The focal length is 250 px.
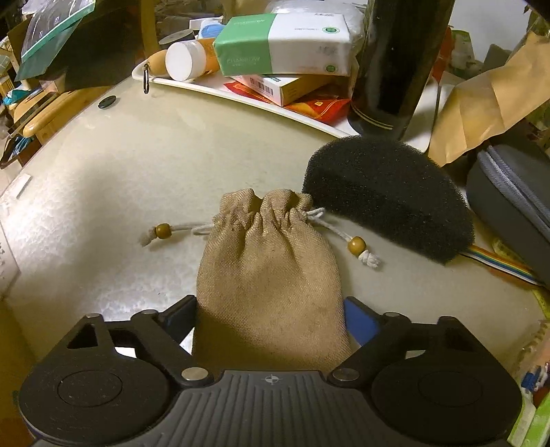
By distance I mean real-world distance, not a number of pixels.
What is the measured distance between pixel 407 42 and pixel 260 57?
13.9 cm

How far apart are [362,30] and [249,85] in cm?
16.1

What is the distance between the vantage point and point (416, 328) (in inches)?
3.02

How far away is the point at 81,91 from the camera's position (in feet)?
1.311

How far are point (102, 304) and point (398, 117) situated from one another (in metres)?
0.299

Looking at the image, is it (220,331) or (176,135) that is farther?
(176,135)

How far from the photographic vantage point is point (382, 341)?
0.072 meters

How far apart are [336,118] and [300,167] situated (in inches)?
3.25

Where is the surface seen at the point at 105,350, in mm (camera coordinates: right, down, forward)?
(-47, 32, 58)

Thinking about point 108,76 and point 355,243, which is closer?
point 355,243

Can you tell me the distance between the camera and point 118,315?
0.508ft

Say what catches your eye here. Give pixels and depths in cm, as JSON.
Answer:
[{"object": "burlap pouch", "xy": [270, 275], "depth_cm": 14.3}]

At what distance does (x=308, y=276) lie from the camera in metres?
0.144

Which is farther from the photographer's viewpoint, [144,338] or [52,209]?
[52,209]

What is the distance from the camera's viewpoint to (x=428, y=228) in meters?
0.154

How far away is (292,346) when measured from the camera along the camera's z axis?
12.7 cm

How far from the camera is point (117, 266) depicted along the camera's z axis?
17.2cm

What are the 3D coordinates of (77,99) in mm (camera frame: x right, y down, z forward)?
(-448, -323, 405)
